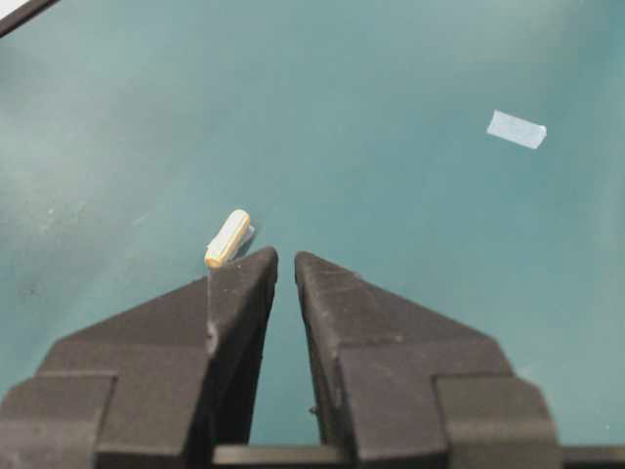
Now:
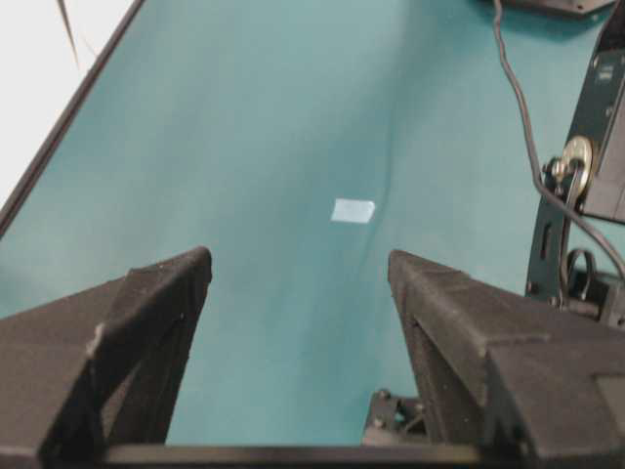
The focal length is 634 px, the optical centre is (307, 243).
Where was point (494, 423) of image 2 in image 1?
on the gripper
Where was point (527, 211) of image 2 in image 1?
out of view
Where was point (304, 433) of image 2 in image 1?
hidden
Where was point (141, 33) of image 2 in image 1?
out of view
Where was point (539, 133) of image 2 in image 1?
out of view
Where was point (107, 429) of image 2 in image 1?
on the gripper
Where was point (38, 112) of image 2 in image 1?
out of view
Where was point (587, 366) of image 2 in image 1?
on the gripper
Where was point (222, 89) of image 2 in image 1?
out of view
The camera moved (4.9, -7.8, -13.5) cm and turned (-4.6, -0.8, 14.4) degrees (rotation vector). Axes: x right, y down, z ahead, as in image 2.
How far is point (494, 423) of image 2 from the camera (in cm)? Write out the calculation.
In image 1: it moves with the camera, so can't triangulate
Depth ≈ 8.6 cm
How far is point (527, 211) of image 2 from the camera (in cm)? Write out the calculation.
In image 1: out of view, so can't triangulate
Depth ≈ 44.6 cm
